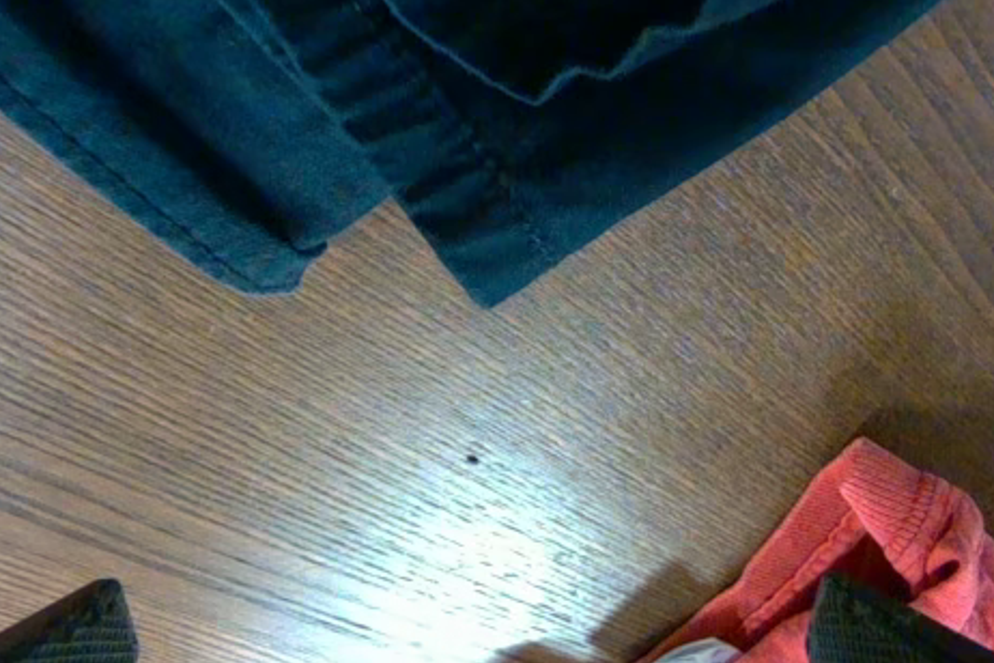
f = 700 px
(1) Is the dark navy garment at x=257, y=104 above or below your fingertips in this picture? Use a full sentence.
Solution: In the picture, the dark navy garment at x=257, y=104 is above the fingertips.
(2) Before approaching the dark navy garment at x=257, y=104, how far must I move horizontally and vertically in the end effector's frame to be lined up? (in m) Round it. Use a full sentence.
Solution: To line the gripper up with the dark navy garment at x=257, y=104 in its own frame, it should move 0.03 metres left and 0.06 metres up.
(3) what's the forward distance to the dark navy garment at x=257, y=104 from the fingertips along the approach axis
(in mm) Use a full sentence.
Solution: Depth-wise, along the approach, the dark navy garment at x=257, y=104 lies in front of the fingers by 25 millimetres.
